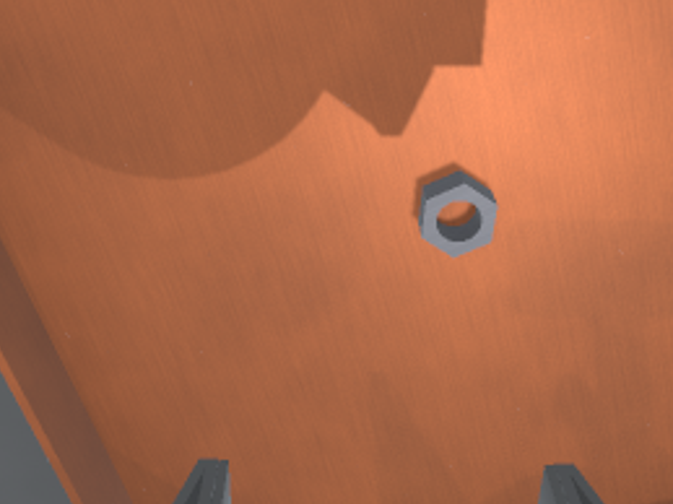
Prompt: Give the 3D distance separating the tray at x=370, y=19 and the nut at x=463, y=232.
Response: 2.5 inches.

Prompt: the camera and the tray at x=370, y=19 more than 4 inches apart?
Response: Yes.

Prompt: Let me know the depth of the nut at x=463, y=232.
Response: 9.2 inches.

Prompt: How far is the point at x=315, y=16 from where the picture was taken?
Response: 8.4 inches.

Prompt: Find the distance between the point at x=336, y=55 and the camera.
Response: 8.6 inches.

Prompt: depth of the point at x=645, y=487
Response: 11.1 inches.

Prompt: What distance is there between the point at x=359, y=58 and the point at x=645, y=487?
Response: 6.8 inches.

